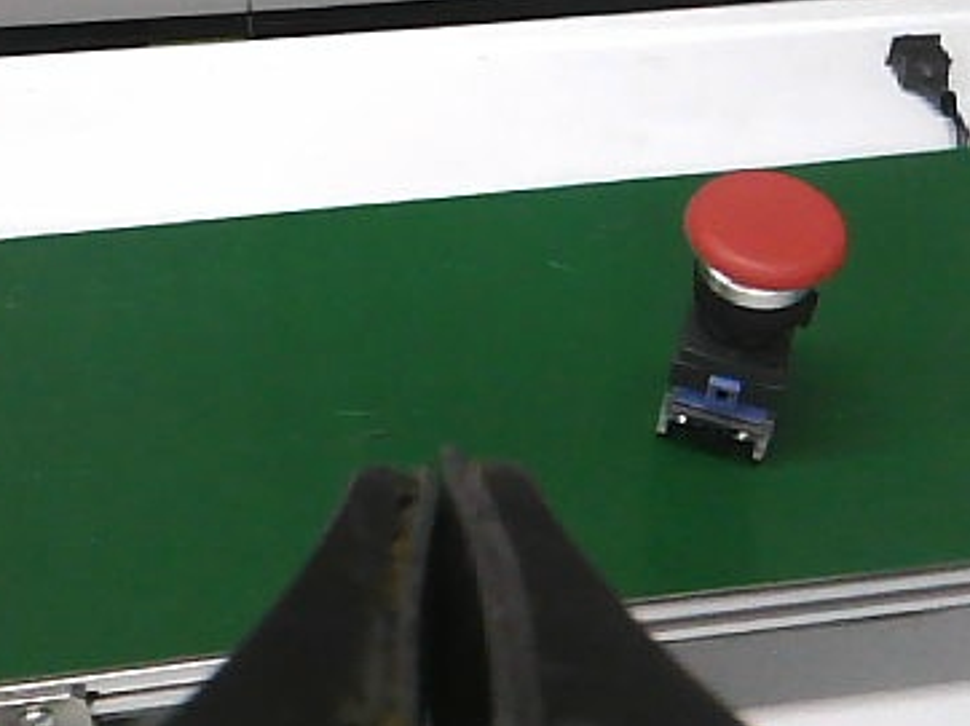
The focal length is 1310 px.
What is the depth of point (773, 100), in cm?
56.6
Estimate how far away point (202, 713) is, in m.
0.074
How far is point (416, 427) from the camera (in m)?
0.366
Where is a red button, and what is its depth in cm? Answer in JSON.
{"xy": [765, 229], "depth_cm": 31.6}
